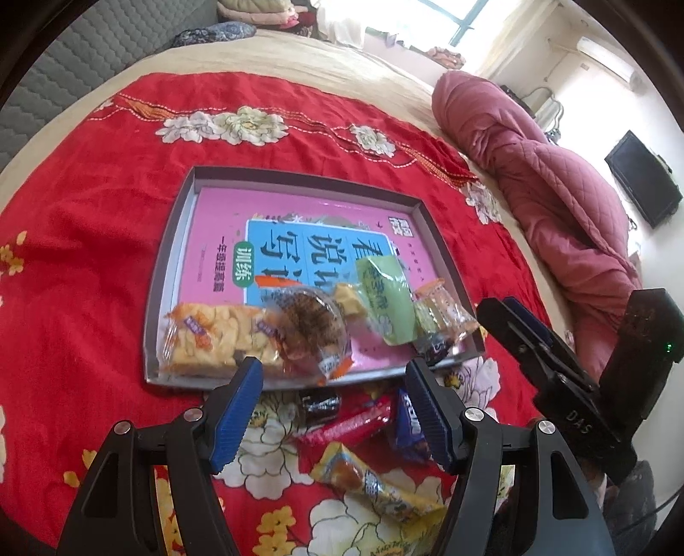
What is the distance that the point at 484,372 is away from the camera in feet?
0.869

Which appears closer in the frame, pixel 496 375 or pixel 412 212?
pixel 496 375

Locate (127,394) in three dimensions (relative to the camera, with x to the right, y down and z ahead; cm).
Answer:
(-14.6, 7.1, 13.1)

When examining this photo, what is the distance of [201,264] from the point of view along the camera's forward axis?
0.710 feet

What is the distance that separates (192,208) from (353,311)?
7.79 inches

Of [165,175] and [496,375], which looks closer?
[165,175]

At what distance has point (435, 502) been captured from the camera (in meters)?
0.154

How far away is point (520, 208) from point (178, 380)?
0.808 m

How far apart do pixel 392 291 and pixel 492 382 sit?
179 mm

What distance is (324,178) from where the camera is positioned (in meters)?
0.294

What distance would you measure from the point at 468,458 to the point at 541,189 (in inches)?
30.80

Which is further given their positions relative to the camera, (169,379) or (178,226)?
(178,226)

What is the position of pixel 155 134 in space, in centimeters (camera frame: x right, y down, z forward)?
(-26.7, -23.4, 26.9)

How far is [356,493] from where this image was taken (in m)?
0.164

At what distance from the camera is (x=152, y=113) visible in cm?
28.4

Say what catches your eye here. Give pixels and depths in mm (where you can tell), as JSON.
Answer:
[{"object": "red bedspread", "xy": [86, 214]}, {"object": "grey tray", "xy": [171, 240], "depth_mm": 200}]

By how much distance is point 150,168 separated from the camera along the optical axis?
236mm

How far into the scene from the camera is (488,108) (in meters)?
0.511
